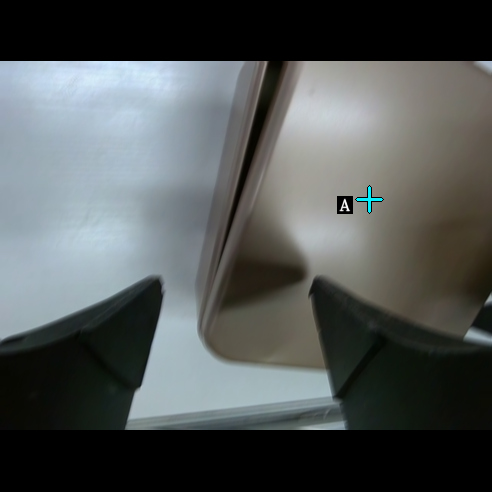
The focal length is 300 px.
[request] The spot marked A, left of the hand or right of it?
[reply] right
